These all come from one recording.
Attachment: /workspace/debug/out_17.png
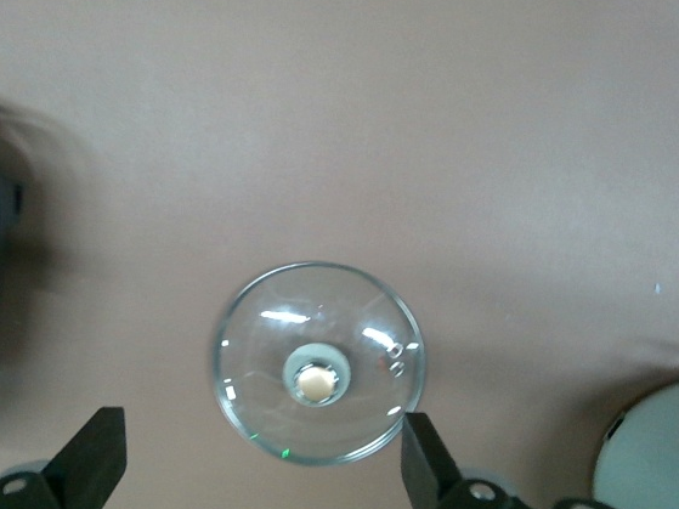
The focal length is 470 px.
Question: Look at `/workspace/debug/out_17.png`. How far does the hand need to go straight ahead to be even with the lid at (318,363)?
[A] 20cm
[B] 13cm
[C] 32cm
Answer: [C] 32cm

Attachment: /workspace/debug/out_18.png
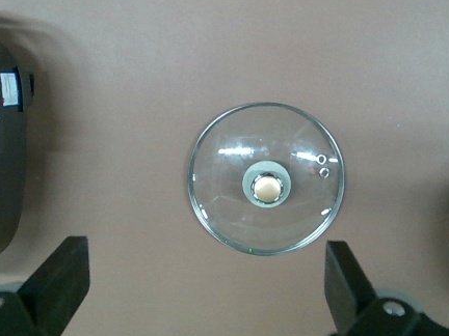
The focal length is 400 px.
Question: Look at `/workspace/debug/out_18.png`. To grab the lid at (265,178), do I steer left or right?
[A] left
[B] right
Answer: [B] right

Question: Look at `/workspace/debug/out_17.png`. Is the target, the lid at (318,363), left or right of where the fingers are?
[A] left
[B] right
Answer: [B] right

